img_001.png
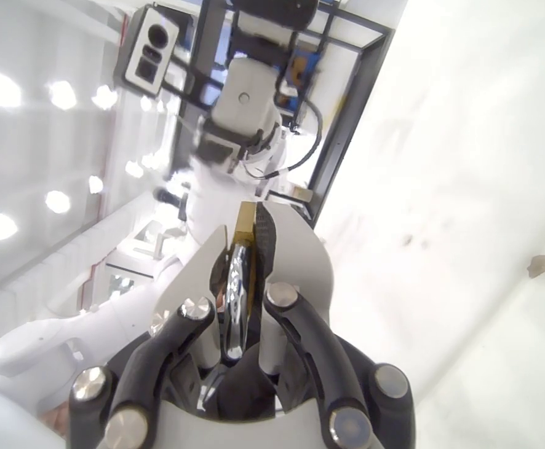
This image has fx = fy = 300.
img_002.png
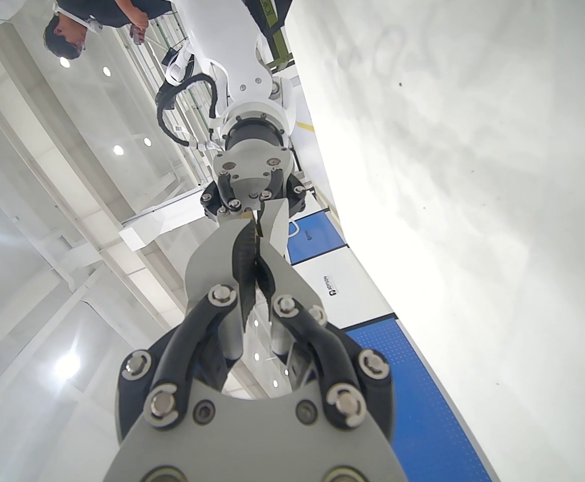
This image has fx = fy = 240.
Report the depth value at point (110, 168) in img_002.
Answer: The depth is 375.2 cm.
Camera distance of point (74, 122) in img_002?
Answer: 320.2 cm from the camera.
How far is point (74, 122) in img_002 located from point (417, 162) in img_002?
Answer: My estimate is 486.7 cm.
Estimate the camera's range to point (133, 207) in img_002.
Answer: Roughly 407.8 cm.
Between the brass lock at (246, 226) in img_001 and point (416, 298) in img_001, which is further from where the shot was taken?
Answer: Probably point (416, 298) in img_001.
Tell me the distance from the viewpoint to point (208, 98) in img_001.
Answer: That's 28.6 cm.
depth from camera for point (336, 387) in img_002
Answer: Looks like 6.2 cm.
